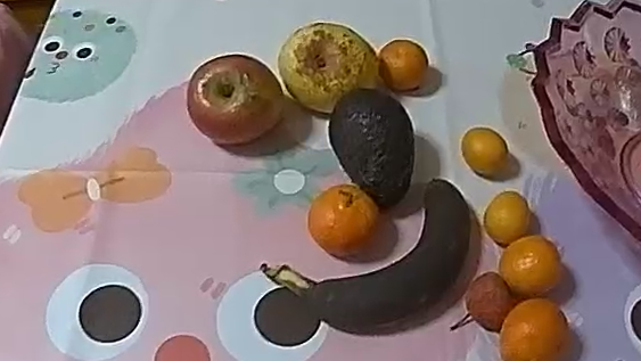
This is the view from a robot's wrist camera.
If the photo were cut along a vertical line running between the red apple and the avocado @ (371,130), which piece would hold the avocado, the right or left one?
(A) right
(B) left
A
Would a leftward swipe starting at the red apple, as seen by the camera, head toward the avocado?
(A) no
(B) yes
A
